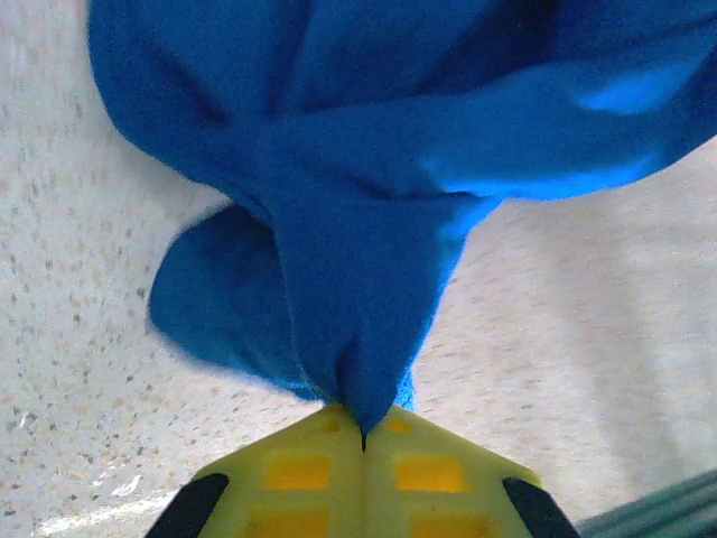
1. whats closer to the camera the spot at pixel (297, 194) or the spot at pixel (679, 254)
the spot at pixel (297, 194)
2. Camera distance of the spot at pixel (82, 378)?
about 194 mm
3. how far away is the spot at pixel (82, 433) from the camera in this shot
about 194 mm
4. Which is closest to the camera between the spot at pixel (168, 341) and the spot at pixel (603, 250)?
the spot at pixel (168, 341)
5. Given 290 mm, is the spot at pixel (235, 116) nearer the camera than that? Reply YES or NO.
YES
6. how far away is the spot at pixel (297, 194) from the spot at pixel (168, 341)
about 95 mm
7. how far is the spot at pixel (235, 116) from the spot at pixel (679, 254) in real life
about 386 mm
